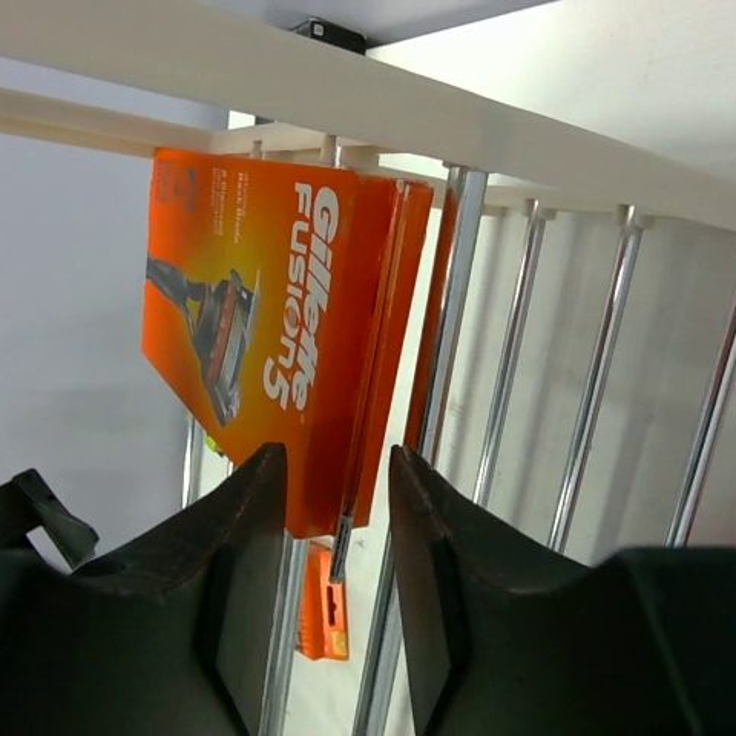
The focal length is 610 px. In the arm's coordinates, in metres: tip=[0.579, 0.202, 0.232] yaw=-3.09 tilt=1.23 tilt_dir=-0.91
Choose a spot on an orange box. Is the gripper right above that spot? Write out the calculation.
Orange box: at (282, 264)
Going straight down, the gripper lands at: (376, 438)
Error right in the picture ~ -0.028 m
Error up in the picture ~ 0.048 m
Picture right, in the arm's axes = (cos(yaw), sin(yaw)) = (cos(-3.09), sin(-3.09)) = (-0.999, -0.052)
Picture up, in the arm's axes = (-sin(yaw), cos(yaw)) = (0.052, -0.999)
Move = error right * picture right + error up * picture up = -0.028 * (-0.999, -0.052) + 0.048 * (0.052, -0.999) = (0.030, -0.046) m
New position = tip + move = (0.579, 0.202) + (0.030, -0.046) = (0.609, 0.156) m
Length of the move = sqrt(0.030**2 + (-0.046)**2) = 0.055 m
Lined up (within 0.02 m)? 0.055 >= 0.02, so no
